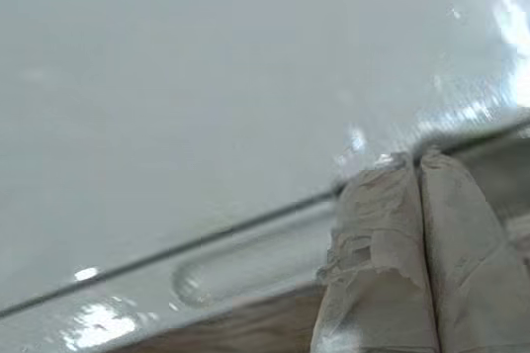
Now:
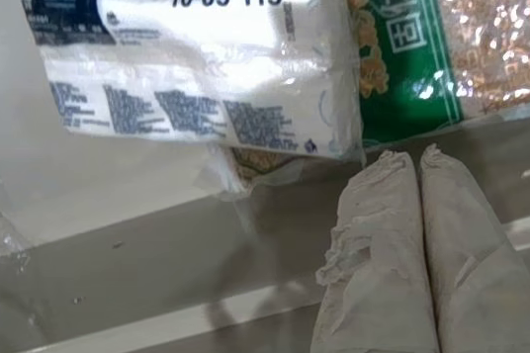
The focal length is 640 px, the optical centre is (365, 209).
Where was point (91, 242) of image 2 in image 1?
out of view
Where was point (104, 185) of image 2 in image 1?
out of view
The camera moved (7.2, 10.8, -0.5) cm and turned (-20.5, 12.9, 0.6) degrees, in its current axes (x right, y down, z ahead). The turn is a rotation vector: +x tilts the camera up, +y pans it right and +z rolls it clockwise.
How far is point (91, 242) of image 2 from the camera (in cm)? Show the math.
In image 1: out of view, so can't triangulate
Depth ≈ 42.5 cm
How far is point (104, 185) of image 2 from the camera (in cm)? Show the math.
In image 1: out of view, so can't triangulate
Depth ≈ 42.9 cm
